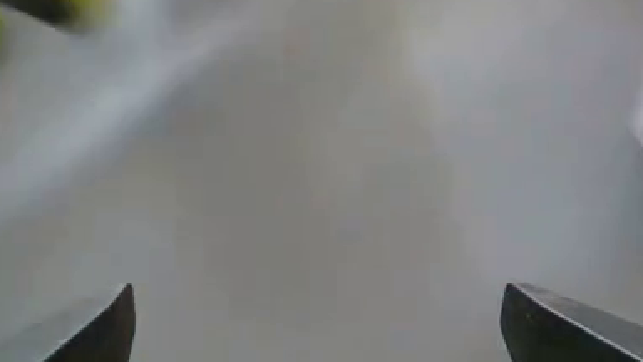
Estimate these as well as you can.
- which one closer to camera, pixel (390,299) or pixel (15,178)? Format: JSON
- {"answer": "pixel (390,299)"}
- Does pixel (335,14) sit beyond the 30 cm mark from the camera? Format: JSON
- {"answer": true}
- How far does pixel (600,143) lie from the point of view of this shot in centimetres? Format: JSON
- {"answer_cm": 36.8}
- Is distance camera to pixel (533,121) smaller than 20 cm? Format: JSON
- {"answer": false}
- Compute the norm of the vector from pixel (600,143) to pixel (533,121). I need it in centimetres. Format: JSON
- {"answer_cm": 4.3}
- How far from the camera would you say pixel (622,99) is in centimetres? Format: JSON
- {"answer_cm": 38.2}
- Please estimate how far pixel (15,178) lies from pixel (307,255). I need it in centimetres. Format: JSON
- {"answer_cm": 25.8}
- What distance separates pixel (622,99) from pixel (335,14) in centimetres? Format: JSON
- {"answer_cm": 22.0}
